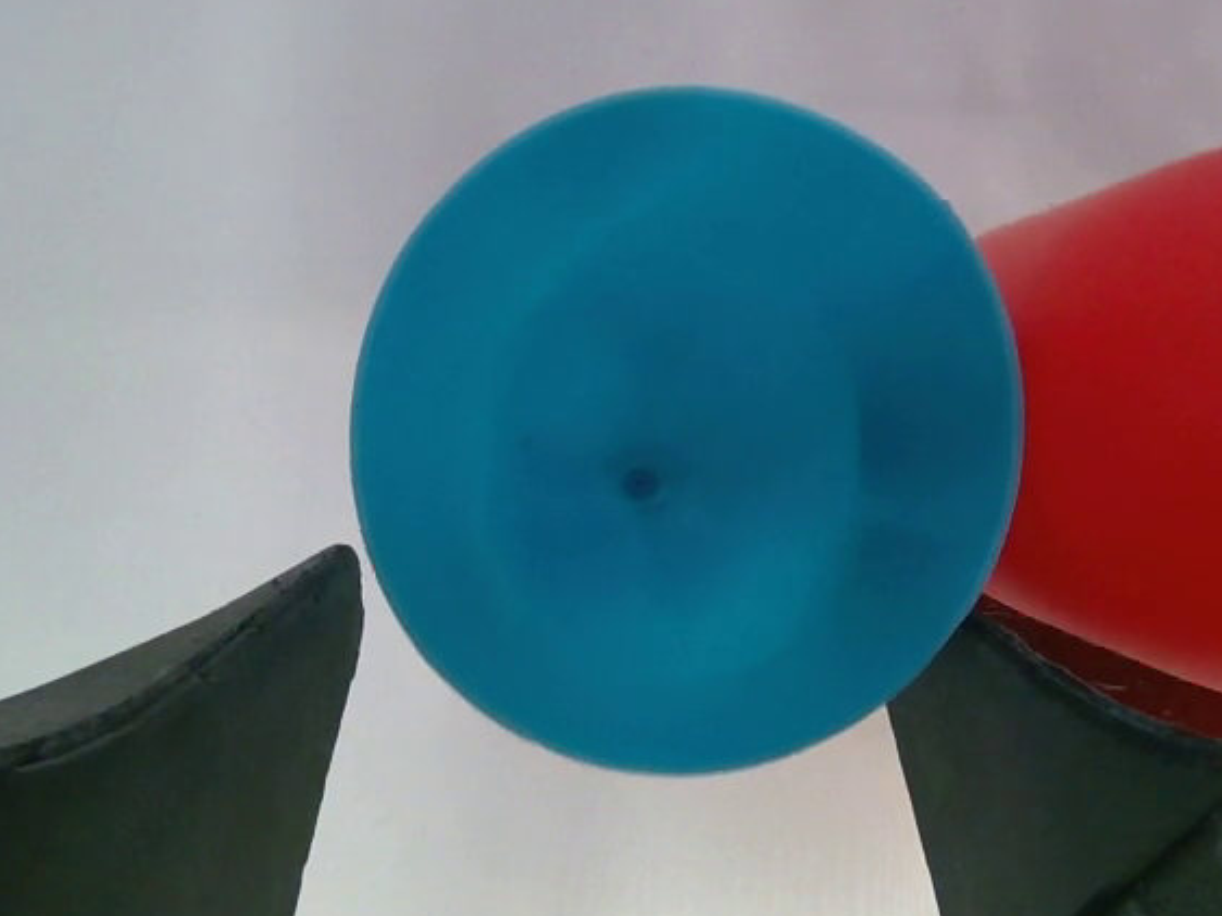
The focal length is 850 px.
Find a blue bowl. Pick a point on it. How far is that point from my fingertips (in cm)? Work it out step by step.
Where the fingertips would meet: at (612, 567), depth: about 14.9 cm
Blue bowl: at (689, 433), depth: about 11.0 cm
Forward = object depth - fingertip depth = 11.0 - 14.9 = -3.9 cm
Right of the fingertips: about 1.1 cm
Down from the fingertips: about -2.2 cm
Straight-line distance = sqrt(forward^2 + right^2 + down^2) = sqrt((-3.9)^2 + 1.1^2 + (-2.2)^2) = 4.6 cm
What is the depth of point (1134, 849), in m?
0.07
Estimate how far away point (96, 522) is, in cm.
26.5
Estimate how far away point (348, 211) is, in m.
0.28
